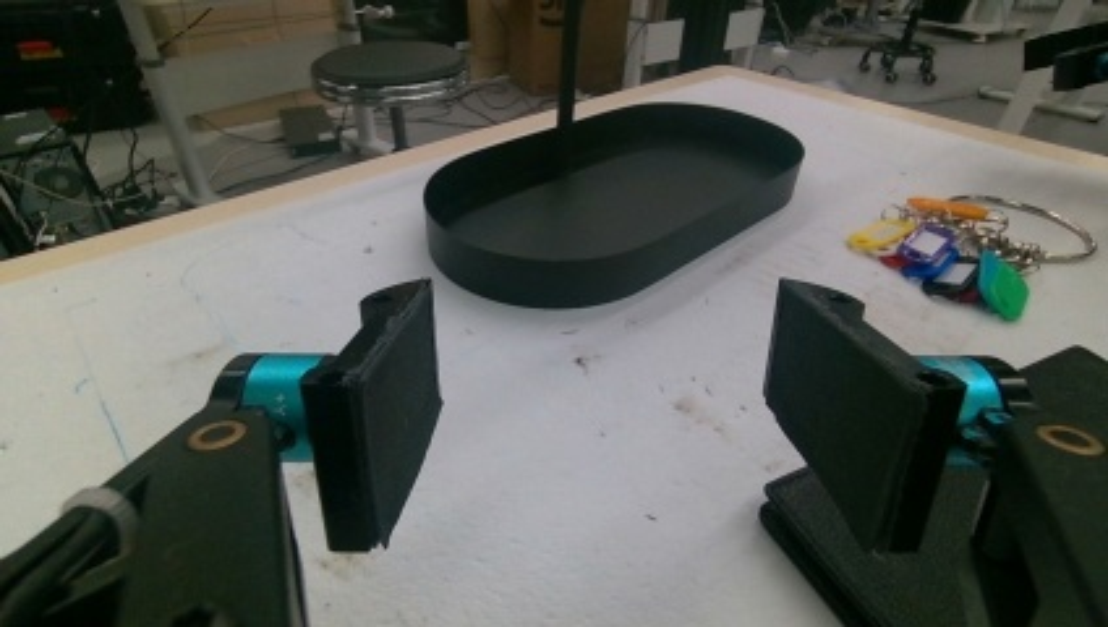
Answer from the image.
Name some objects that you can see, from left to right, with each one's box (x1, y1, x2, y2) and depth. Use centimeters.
- black round stool: [311, 42, 468, 152]; 105.9 cm
- black oval tray: [423, 104, 805, 308]; 38.3 cm
- cardboard box: [510, 0, 630, 94]; 241.4 cm
- black office chair: [860, 0, 936, 86]; 312.5 cm

